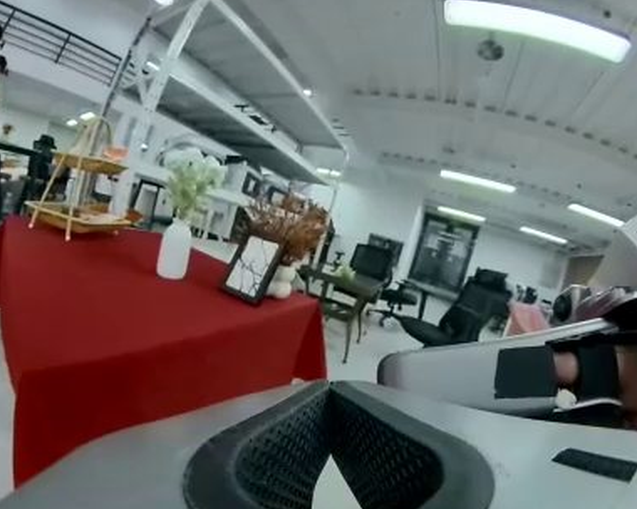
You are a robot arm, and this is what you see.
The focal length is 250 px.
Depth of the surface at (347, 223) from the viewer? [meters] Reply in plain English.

Maybe 4.52 m.

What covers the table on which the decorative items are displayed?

The table is covered with a red cloth.

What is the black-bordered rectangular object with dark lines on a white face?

A picture frame

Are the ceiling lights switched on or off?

Switched on

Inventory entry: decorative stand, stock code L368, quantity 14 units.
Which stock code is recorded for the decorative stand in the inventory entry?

L368

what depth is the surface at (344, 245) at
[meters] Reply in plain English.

It's 4.52 m away.

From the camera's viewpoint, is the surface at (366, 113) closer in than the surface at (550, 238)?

yes

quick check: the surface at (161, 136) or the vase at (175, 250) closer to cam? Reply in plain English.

The vase at (175, 250) is nearer the lens.

